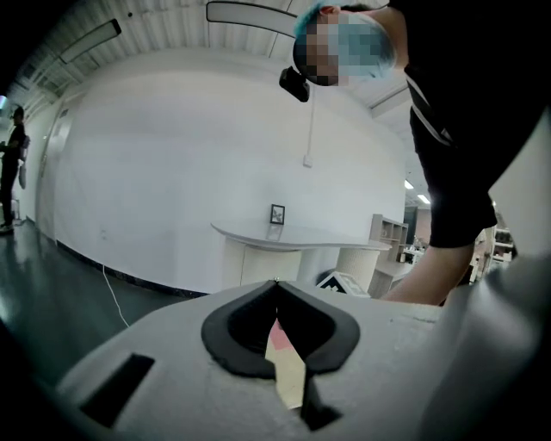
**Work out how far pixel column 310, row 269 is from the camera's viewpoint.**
45.7 inches

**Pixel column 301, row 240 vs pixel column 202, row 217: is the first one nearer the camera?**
yep

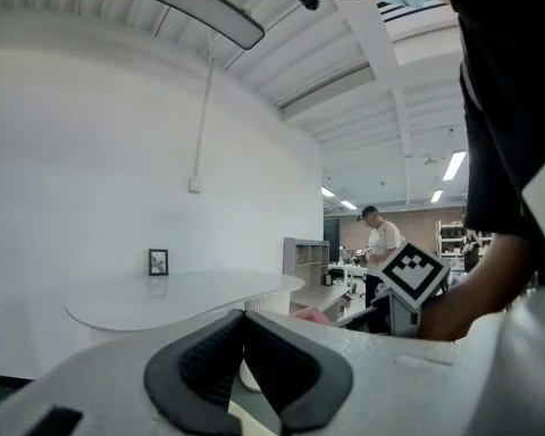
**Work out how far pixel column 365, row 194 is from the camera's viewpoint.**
208.0 inches

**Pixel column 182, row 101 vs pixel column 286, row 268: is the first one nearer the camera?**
yep

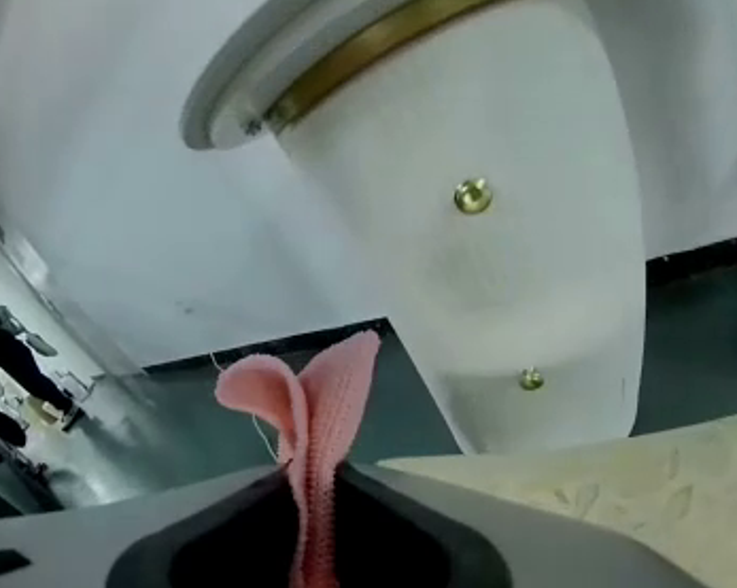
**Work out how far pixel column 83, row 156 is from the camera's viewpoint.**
38.7 inches

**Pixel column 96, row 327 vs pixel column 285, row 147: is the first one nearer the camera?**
nope

